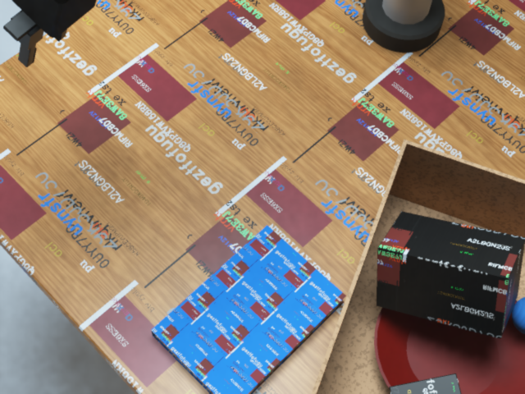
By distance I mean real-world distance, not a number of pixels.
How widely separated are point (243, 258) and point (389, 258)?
178 mm

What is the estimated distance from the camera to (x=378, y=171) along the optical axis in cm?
104.0

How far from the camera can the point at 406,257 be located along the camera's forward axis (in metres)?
0.853

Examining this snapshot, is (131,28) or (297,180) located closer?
(297,180)

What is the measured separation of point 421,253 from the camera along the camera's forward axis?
2.795 feet

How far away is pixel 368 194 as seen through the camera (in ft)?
3.361

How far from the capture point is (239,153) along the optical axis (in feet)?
3.430

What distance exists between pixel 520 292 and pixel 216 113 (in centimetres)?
42.8

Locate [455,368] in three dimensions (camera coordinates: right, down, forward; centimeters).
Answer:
(21.1, 18.7, 91.8)

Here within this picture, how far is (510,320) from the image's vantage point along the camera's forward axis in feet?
3.063

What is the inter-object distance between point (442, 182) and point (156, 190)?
33.9 centimetres

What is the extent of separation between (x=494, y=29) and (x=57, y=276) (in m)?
0.665

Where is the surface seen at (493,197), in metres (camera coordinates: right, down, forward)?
(0.259, 0.000, 0.944)

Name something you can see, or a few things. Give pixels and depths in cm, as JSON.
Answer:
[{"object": "book", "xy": [248, 316], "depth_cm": 92.4}]

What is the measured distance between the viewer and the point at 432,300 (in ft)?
2.839

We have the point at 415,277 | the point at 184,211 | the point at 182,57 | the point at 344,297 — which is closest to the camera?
the point at 415,277

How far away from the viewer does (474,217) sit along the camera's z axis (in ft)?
3.257

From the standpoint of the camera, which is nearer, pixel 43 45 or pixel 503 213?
pixel 503 213
